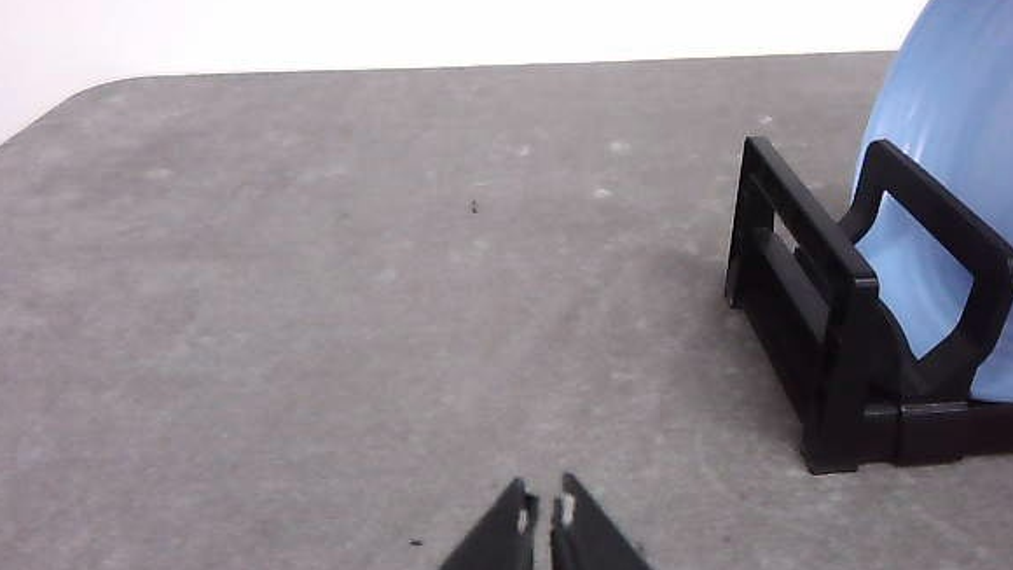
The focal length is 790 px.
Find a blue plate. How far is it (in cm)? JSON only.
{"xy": [980, 93], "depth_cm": 34.2}
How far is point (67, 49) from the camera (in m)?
0.685
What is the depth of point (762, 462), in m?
0.286
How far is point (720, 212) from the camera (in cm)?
45.1
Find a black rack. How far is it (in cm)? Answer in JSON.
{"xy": [872, 403], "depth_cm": 27.9}
